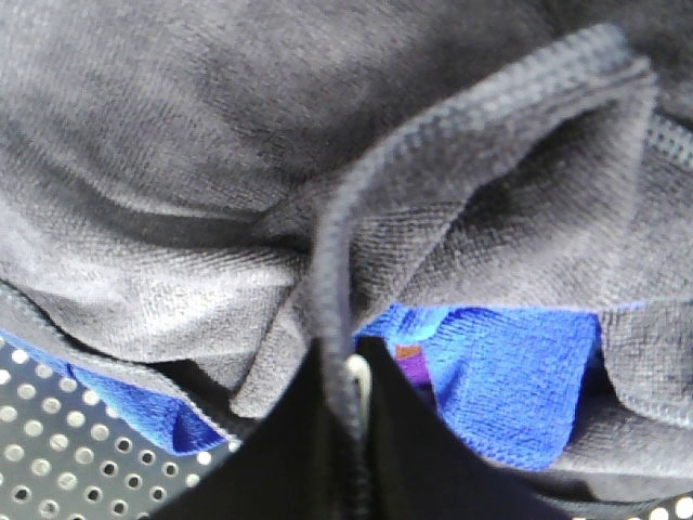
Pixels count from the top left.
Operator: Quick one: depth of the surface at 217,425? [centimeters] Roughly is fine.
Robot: 18 cm
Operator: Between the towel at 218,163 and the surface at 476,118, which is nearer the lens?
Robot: The surface at 476,118
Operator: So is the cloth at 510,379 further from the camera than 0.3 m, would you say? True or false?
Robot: False
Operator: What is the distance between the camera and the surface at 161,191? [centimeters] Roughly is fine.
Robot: 14 cm
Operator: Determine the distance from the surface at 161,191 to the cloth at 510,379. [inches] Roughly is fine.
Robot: 4 in
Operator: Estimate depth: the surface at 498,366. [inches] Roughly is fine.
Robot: 6 in
